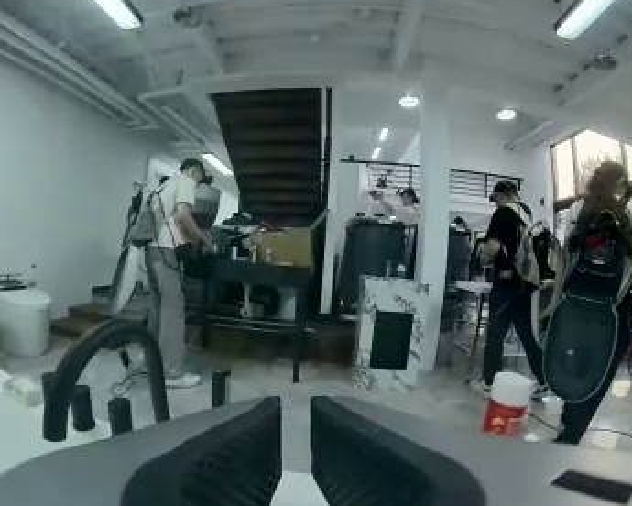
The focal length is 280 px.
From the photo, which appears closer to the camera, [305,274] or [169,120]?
[305,274]

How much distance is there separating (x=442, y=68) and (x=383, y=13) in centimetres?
116.7

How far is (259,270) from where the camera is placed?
99.35 inches

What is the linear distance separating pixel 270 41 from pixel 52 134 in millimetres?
3075

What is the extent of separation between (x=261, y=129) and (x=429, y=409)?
4.477 m

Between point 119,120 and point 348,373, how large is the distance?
503.9cm

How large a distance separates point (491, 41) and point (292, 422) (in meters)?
4.416

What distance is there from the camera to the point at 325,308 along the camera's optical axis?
11.081ft

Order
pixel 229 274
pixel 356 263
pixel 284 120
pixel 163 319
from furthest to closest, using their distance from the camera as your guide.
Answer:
pixel 284 120 → pixel 356 263 → pixel 229 274 → pixel 163 319

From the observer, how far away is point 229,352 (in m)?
2.964

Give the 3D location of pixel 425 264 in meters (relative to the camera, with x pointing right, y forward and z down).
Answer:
(1.249, 3.069, 0.132)

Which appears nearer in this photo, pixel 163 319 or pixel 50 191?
pixel 163 319

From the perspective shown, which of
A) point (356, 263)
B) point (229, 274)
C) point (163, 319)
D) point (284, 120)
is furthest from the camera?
point (284, 120)

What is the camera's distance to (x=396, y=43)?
2727 millimetres

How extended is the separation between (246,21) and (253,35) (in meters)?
0.256

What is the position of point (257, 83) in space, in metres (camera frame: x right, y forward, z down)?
(-0.757, 3.352, -2.281)

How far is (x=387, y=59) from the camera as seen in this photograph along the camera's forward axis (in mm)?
3163

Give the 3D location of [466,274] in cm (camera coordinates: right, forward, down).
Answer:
(199.7, 348.2, 27.4)

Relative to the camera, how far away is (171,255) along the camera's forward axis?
2085 millimetres

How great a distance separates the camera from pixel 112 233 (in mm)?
4033

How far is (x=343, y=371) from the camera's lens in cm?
277.1

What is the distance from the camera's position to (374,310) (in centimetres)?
244.7
